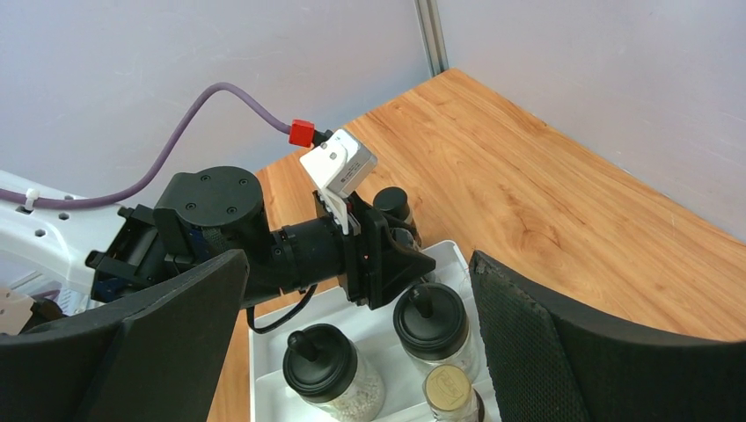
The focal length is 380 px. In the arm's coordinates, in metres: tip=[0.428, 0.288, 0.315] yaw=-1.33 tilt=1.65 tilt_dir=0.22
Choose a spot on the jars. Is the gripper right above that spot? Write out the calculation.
Jars: at (431, 321)
Spot straight below the gripper: below the image
Error right in the image ≈ 0.012 m
Error up in the image ≈ 0.064 m
Image right, in the arm's axes = (cos(yaw), sin(yaw)) = (cos(-1.33), sin(-1.33)) = (0.238, -0.971)
Image up, in the arm's axes = (-sin(yaw), cos(yaw)) = (0.971, 0.238)
Move = error right * image right + error up * image up = 0.012 * (0.238, -0.971) + 0.064 * (0.971, 0.238) = (0.065, 0.004) m
Goal = tip + move = (0.428, 0.288) + (0.065, 0.004) = (0.493, 0.292) m
Distance to move = sqrt(0.065^2 + 0.004^2) = 0.065 m
Lined up (within 0.02 m)? 0.065 >= 0.02, so no
